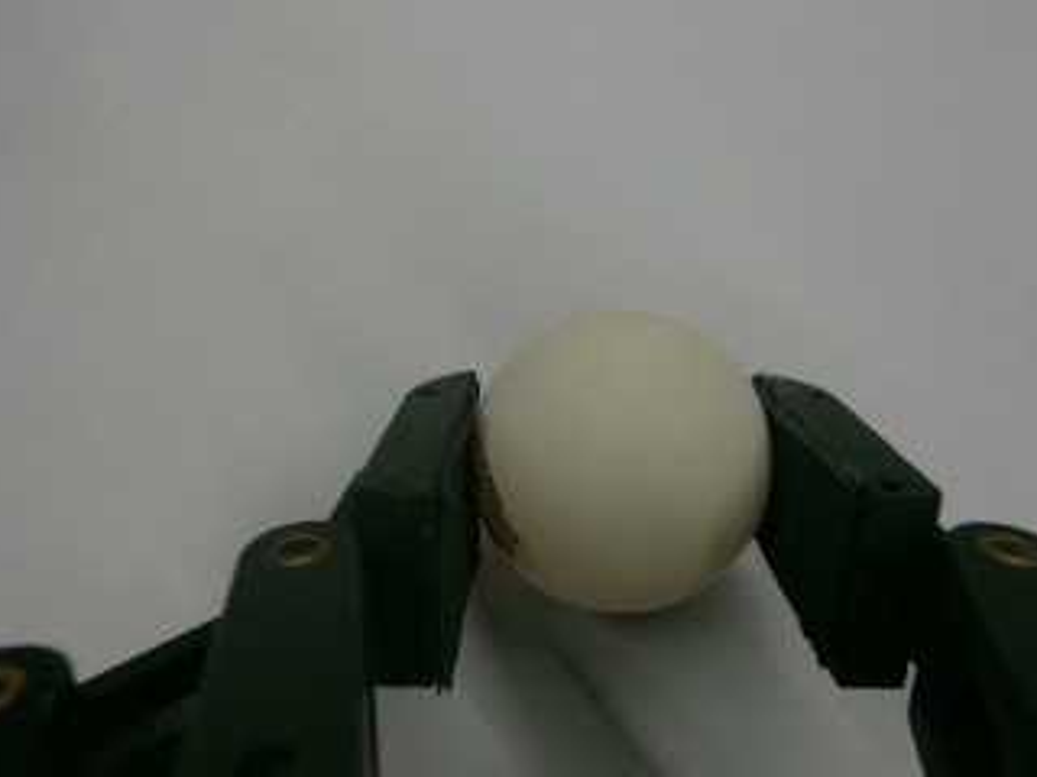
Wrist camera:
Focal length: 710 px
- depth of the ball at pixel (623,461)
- It's 2.8 inches away.
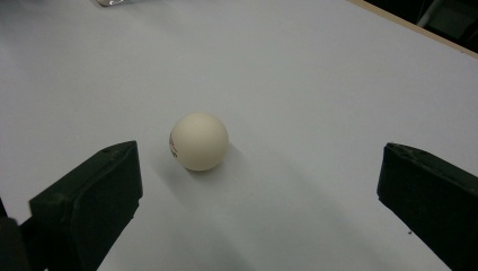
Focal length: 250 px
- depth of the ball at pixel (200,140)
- It's 6.0 inches away.
